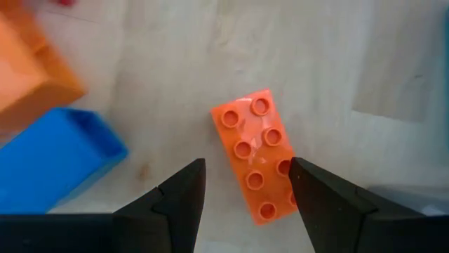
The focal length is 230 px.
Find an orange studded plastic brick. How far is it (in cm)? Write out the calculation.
Location: (247, 119)
Endpoints: (239, 99), (284, 215)
Apparent span = √((284 - 239)² + (215 - 99)²) = 124 px
Physical span ≈ 6.3 cm
Distance from the camera = focal length · physical span / apparent span = 230 · 6.3 / 124 = 11.7 cm
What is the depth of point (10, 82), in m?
0.090
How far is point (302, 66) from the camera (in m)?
0.132
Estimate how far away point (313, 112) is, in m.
0.132
